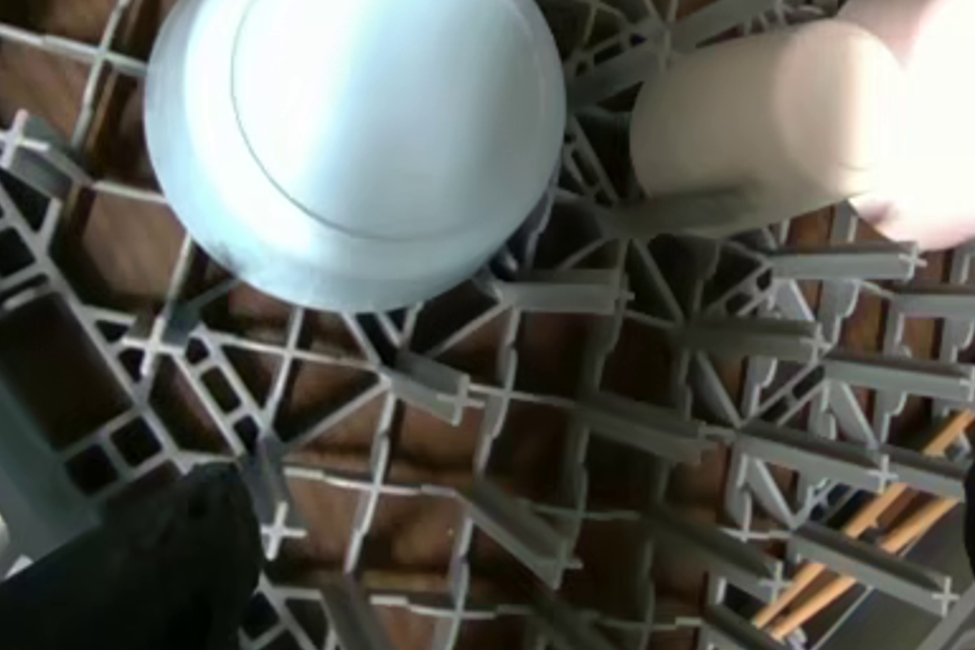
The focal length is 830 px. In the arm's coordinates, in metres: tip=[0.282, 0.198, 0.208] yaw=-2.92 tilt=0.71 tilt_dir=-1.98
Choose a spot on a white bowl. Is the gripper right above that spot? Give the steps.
White bowl: pixel (354, 105)
Going straight down, the gripper lands at: (320, 362)
Gap right in the image ≈ -0.008 m (measured in the arm's xy plane; from this camera angle, the point appears right of the landing spot)
Gap up in the image ≈ 0.069 m
Image right, in the arm's axes = (cos(yaw), sin(yaw)) = (cos(-2.92), sin(-2.92)) = (-0.976, -0.220)
Image up, in the arm's axes = (-sin(yaw), cos(yaw)) = (0.220, -0.976)
Move = gap right × image right + gap up × image up = -0.008 × (-0.976, -0.220) + 0.069 × (0.220, -0.976) = (0.023, -0.066) m
Goal = tip + move = (0.282, 0.198) + (0.023, -0.066) = (0.305, 0.132) m
Distance to move = √(0.023² + (-0.066)²) = 0.070 m
Lined up (within 0.02 m)? 0.070 ≥ 0.02, so no
